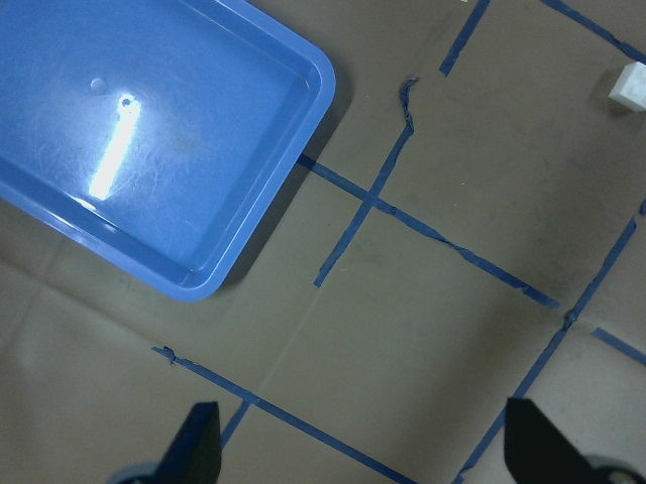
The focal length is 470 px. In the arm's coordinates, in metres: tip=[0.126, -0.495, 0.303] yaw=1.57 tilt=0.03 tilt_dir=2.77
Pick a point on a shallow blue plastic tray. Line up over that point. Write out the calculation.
Shallow blue plastic tray: at (157, 118)
Going straight down, the gripper lands at: (335, 273)
Offset right in the image: about -0.166 m
Offset up in the image: about 0.154 m
Image right, in the arm's axes = (cos(yaw), sin(yaw)) = (cos(1.57), sin(1.57)) = (0.001, 1.000)
Image up, in the arm's axes = (-sin(yaw), cos(yaw)) = (-1.000, 0.001)
Move = offset right * image right + offset up * image up = -0.166 * (0.001, 1.000) + 0.154 * (-1.000, 0.001) = (-0.154, -0.166) m
Target = tip + move = (0.126, -0.495) + (-0.154, -0.166) = (-0.028, -0.661) m
Distance to move = sqrt((-0.154)^2 + (-0.166)^2) = 0.226 m
Lined up to begin with (within 0.02 m)? 0.226 >= 0.02, so no
